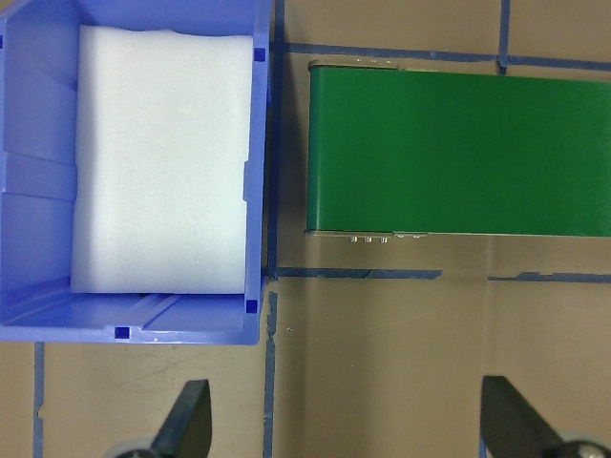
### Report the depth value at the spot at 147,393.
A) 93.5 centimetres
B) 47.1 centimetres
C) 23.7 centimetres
B

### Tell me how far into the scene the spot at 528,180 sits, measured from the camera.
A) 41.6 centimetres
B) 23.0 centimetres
A

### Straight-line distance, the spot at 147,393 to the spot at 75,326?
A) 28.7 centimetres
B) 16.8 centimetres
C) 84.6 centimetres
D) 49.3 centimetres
B

